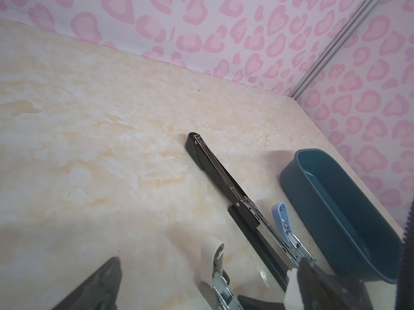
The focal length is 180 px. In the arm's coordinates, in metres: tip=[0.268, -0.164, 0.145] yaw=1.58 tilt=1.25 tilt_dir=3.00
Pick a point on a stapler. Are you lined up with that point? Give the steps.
Stapler: pixel (211, 254)
Spot straight below the gripper: (148, 307)
Offset right in the picture ≈ 0.041 m
Offset up in the picture ≈ 0.034 m
Picture right, in the arm's axes = (cos(yaw), sin(yaw)) = (cos(1.58), sin(1.58)) = (-0.009, 1.000)
Picture up, in the arm's axes = (-sin(yaw), cos(yaw)) = (-1.000, -0.009)
Move = offset right * picture right + offset up * picture up = 0.041 * (-0.009, 1.000) + 0.034 * (-1.000, -0.009) = (-0.034, 0.041) m
New position = tip + move = (0.268, -0.164) + (-0.034, 0.041) = (0.234, -0.123) m
Length of the move = sqrt((-0.034)^2 + 0.041^2) = 0.053 m
Lined up (within 0.02 m)? 0.053 >= 0.02, so no
